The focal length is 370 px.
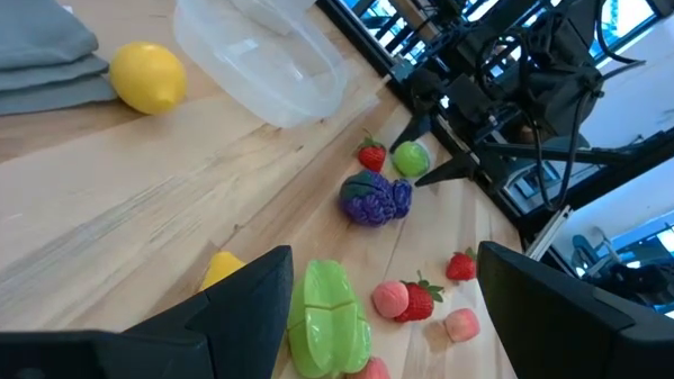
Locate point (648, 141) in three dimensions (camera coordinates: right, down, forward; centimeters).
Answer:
(56.8, -8.8, 63.9)

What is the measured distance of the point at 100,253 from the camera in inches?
7.20

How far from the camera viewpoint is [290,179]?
12.55 inches

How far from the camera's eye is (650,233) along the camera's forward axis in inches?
167.28

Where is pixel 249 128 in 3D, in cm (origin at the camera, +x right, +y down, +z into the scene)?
(-7.6, -5.3, 32.1)

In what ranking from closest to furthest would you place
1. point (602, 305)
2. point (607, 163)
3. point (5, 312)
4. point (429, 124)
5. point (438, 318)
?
point (602, 305) < point (5, 312) < point (438, 318) < point (429, 124) < point (607, 163)

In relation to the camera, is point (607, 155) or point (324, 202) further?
point (607, 155)

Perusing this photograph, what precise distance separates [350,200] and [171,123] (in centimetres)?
15.8

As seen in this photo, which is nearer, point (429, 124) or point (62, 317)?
point (62, 317)

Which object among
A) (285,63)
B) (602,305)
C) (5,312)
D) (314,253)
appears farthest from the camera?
(285,63)

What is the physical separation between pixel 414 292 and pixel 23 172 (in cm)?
26.9

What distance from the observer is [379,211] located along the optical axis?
13.16 inches

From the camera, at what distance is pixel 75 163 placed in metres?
0.201

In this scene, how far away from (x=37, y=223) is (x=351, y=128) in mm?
343

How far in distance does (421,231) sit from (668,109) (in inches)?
199.52

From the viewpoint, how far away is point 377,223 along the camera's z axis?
34.3 cm

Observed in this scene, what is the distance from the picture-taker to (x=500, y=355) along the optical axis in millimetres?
386

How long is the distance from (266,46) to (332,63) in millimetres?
77

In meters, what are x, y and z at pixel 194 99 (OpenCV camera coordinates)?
(-0.114, -0.072, 0.295)

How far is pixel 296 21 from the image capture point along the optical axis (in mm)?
439

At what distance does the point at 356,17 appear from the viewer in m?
0.792

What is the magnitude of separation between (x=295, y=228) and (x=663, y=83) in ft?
17.021

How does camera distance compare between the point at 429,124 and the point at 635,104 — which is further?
the point at 635,104
